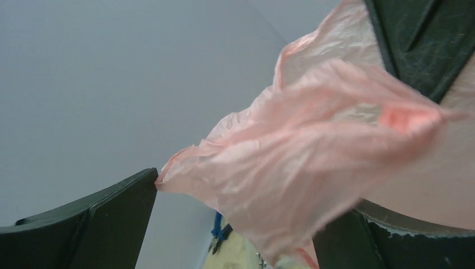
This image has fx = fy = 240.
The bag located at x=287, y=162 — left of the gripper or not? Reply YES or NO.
NO.
